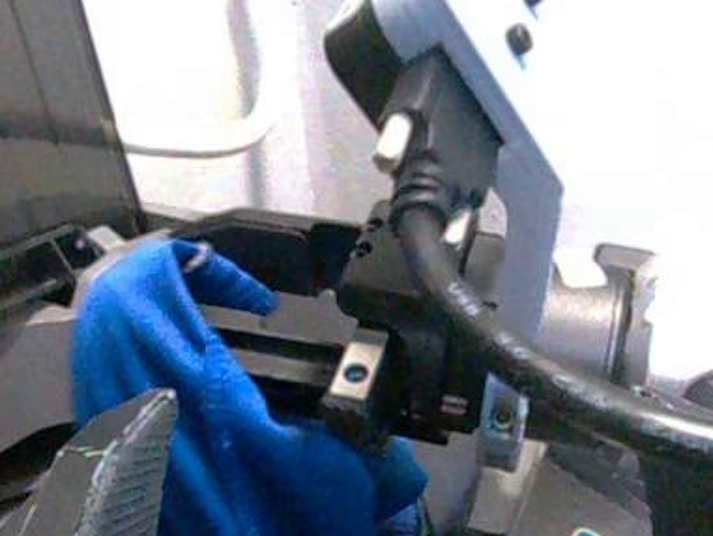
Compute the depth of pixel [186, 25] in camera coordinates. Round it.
0.68 meters

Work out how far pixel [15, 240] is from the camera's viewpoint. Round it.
0.40 meters

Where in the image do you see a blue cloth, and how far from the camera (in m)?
[242, 512], 0.20 meters

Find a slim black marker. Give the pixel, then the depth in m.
not in this picture

